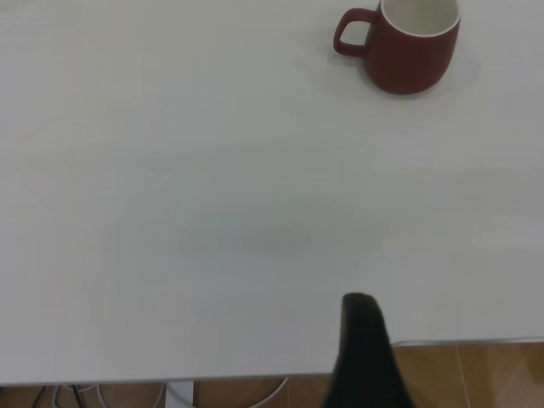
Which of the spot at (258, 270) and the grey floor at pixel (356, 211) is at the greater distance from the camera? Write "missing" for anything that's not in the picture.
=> missing
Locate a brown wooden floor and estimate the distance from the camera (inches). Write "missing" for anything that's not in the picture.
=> (484, 374), 52.6 inches
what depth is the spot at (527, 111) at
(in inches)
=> approx. 22.0 inches
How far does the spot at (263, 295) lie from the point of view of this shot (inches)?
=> approx. 19.0 inches
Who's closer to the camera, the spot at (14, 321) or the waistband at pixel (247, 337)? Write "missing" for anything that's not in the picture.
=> missing
